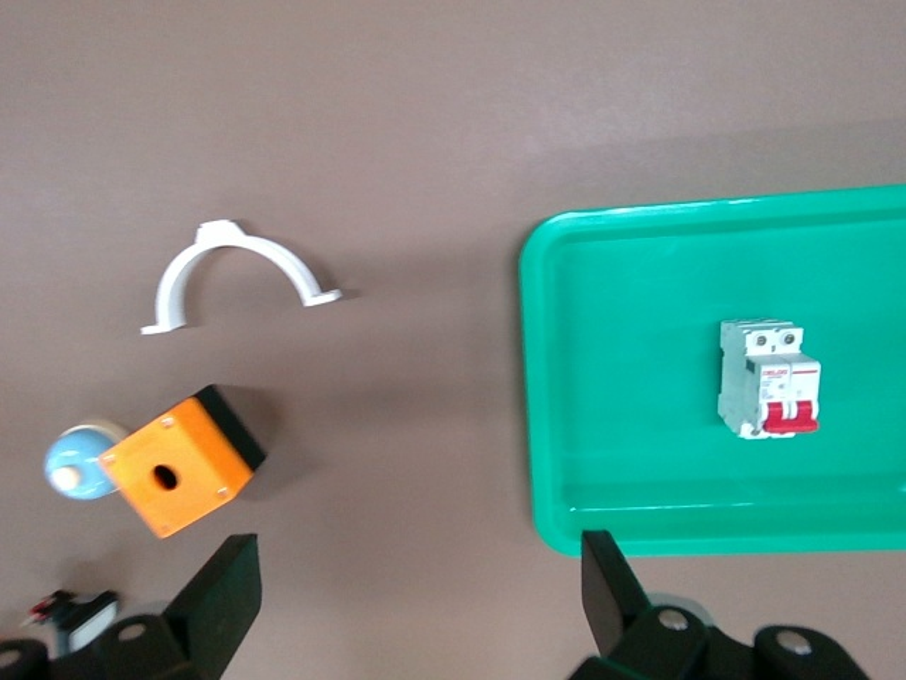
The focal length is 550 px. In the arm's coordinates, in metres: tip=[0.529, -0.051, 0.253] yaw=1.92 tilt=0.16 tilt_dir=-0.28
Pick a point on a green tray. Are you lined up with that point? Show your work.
Green tray: at (630, 289)
Where the gripper would land: (471, 337)
Error right in the picture ~ 0.115 m
Error up in the picture ~ 0.037 m
Picture right, in the arm's axes = (cos(yaw), sin(yaw)) = (cos(1.92), sin(1.92)) = (-0.342, 0.940)
Picture up, in the arm's axes = (-sin(yaw), cos(yaw)) = (-0.940, -0.342)
Move = error right * picture right + error up * picture up = 0.115 * (-0.342, 0.940) + 0.037 * (-0.940, -0.342) = (-0.074, 0.095) m
Target = tip + move = (0.529, -0.051) + (-0.074, 0.095) = (0.455, 0.044) m
Length of the move = sqrt((-0.074)**2 + 0.095**2) = 0.120 m
Lined up (within 0.02 m)? 0.120 >= 0.02, so no
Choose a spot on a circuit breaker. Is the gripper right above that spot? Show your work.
Circuit breaker: at (769, 381)
Where the gripper would land: (471, 337)
Error right in the picture ~ 0.189 m
Error up in the picture ~ -0.011 m
Picture right, in the arm's axes = (cos(yaw), sin(yaw)) = (cos(1.92), sin(1.92)) = (-0.342, 0.940)
Picture up, in the arm's axes = (-sin(yaw), cos(yaw)) = (-0.940, -0.342)
Move = error right * picture right + error up * picture up = 0.189 * (-0.342, 0.940) + (-0.011) * (-0.940, -0.342) = (-0.054, 0.181) m
Target = tip + move = (0.529, -0.051) + (-0.054, 0.181) = (0.475, 0.130) m
Length of the move = sqrt((-0.054)**2 + 0.181**2) = 0.189 m
Lined up (within 0.02 m)? 0.189 >= 0.02, so no
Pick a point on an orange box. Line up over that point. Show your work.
Orange box: at (187, 463)
Where the gripper would land: (471, 337)
Error right in the picture ~ -0.199 m
Error up in the picture ~ -0.078 m
Picture right, in the arm's axes = (cos(yaw), sin(yaw)) = (cos(1.92), sin(1.92)) = (-0.342, 0.940)
Picture up, in the arm's axes = (-sin(yaw), cos(yaw)) = (-0.940, -0.342)
Move = error right * picture right + error up * picture up = -0.199 * (-0.342, 0.940) + (-0.078) * (-0.940, -0.342) = (0.141, -0.160) m
Target = tip + move = (0.529, -0.051) + (0.141, -0.160) = (0.670, -0.211) m
Length of the move = sqrt(0.141**2 + (-0.160)**2) = 0.213 m
Lined up before the move (within 0.02 m)? 0.213 >= 0.02, so no
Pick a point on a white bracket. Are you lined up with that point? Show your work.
White bracket: at (215, 234)
Where the gripper would land: (471, 337)
Error right in the picture ~ -0.183 m
Error up in the picture ~ 0.079 m
Picture right, in the arm's axes = (cos(yaw), sin(yaw)) = (cos(1.92), sin(1.92)) = (-0.342, 0.940)
Picture up, in the arm's axes = (-sin(yaw), cos(yaw)) = (-0.940, -0.342)
Move = error right * picture right + error up * picture up = -0.183 * (-0.342, 0.940) + 0.079 * (-0.940, -0.342) = (-0.012, -0.199) m
Target = tip + move = (0.529, -0.051) + (-0.012, -0.199) = (0.517, -0.250) m
Length of the move = sqrt((-0.012)**2 + (-0.199)**2) = 0.199 m
Lined up (within 0.02 m)? 0.199 >= 0.02, so no
